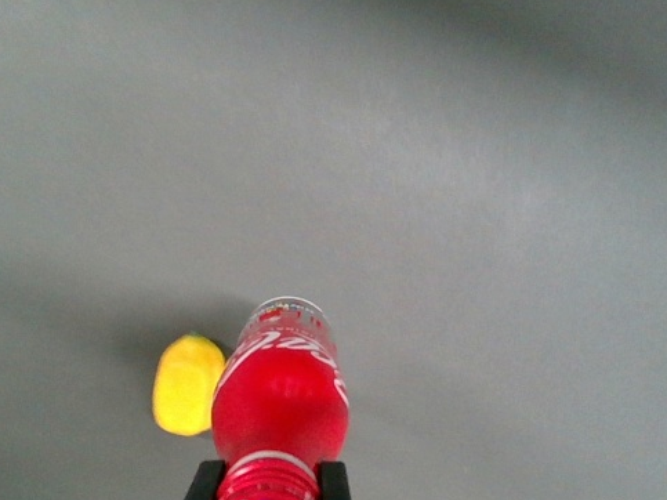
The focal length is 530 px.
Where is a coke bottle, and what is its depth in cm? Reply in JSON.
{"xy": [279, 401], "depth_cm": 16.4}
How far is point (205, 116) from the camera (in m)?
0.401
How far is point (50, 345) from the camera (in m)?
0.429
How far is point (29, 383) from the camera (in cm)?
43.4
